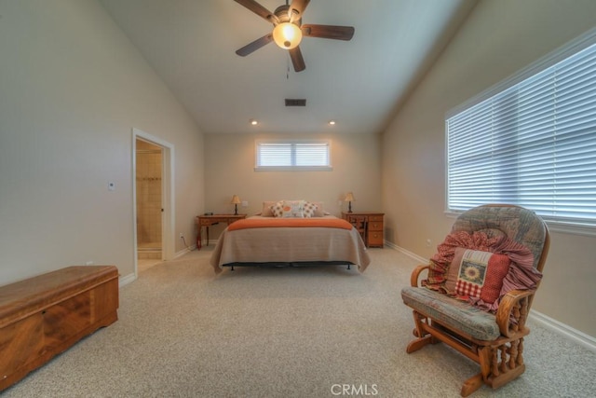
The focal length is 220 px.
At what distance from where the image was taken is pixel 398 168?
433 cm

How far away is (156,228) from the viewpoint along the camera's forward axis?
184 inches

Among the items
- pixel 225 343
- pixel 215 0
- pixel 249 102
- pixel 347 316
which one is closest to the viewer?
pixel 225 343

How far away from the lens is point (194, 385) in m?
1.28

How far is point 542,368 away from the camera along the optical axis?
4.53ft

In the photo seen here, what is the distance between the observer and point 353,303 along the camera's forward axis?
7.32ft

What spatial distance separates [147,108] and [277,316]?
3311mm

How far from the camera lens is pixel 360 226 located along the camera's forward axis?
4.51 meters

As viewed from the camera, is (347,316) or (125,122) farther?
(125,122)

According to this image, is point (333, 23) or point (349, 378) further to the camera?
point (333, 23)

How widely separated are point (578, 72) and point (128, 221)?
183 inches

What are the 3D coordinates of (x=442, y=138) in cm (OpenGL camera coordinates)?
(206, 86, -309)

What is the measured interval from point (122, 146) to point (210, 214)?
7.73ft

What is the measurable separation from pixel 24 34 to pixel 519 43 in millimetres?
4310

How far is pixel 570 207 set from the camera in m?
1.70

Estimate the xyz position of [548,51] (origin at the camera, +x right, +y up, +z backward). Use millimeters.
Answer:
(2090, 1230, -1817)

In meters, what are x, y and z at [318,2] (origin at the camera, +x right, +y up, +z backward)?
(0.23, 2.23, -2.47)

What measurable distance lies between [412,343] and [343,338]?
0.48 metres

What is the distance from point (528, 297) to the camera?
1255mm

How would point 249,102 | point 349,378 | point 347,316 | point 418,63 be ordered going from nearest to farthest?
point 349,378 → point 347,316 → point 418,63 → point 249,102

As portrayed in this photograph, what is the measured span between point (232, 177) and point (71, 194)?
3.05 meters

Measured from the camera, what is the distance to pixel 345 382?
1.29 metres
